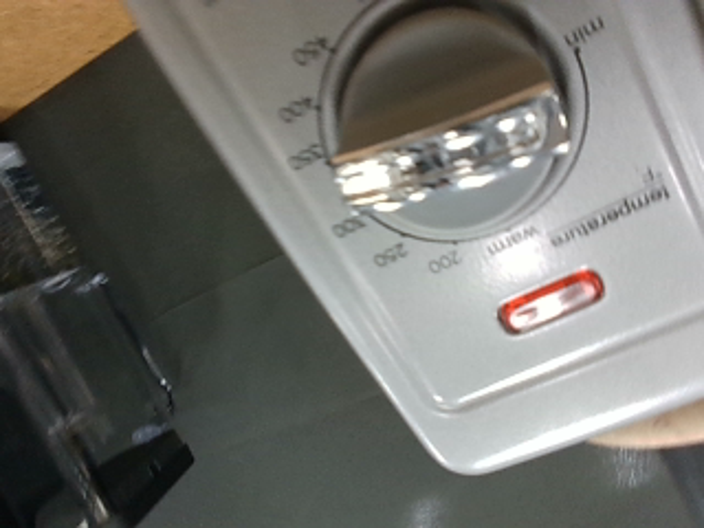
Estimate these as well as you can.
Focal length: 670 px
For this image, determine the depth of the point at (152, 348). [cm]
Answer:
55.6 centimeters.
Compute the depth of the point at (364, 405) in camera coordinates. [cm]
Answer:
50.6 centimeters.
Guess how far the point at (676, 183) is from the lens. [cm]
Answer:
11.4 centimeters.
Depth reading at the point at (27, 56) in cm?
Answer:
44.6 centimeters.
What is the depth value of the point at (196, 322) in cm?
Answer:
53.7 centimeters.
